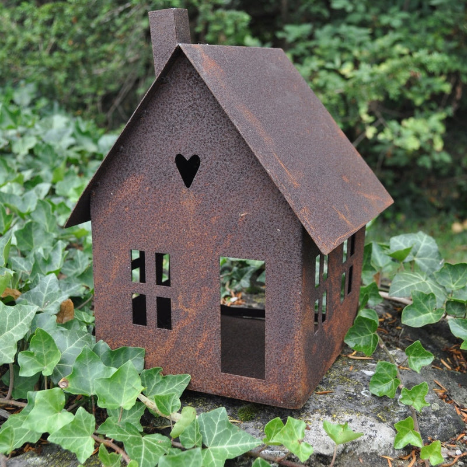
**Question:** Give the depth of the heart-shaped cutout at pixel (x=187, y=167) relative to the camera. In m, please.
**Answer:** Its depth is about 0.560 meters.

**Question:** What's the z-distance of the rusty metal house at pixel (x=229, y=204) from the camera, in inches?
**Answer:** About 21.0 inches from the camera.

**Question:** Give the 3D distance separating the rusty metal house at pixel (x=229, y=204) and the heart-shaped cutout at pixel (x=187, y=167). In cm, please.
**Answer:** Straight line: 4.7 centimeters.

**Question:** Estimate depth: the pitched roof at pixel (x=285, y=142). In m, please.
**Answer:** Close to 0.539 meters.

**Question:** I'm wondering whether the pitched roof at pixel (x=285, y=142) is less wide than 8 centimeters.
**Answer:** no

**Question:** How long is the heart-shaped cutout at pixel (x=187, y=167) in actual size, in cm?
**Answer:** About 2.1 centimeters, I think.

